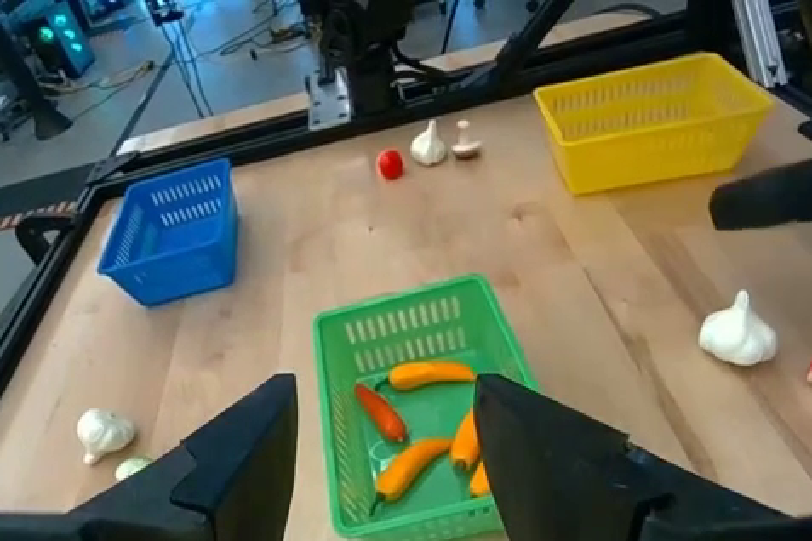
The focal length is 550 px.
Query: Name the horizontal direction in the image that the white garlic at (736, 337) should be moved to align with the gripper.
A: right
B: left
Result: B
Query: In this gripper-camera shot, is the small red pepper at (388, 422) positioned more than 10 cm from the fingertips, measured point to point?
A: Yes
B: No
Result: A
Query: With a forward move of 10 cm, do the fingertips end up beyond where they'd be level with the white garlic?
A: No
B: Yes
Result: A
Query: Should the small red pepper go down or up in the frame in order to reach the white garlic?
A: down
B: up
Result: B
